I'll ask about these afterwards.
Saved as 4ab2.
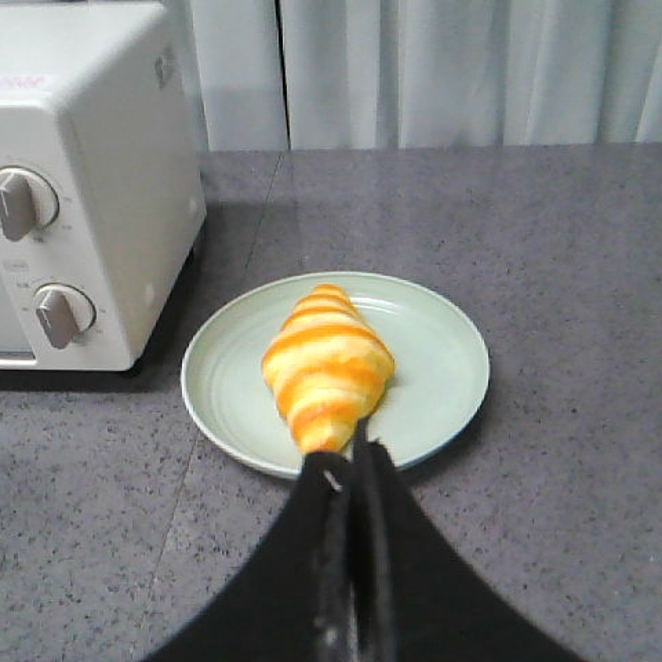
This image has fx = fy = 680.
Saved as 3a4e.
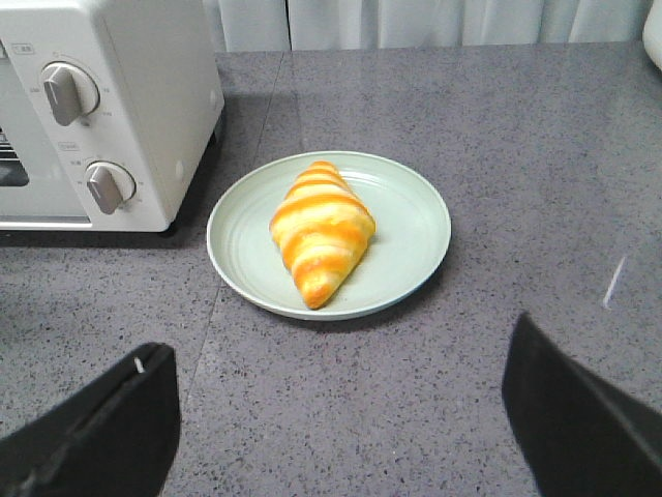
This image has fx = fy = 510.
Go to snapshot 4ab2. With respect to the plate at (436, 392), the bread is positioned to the left in the frame.
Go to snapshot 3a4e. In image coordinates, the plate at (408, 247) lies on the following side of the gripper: right.
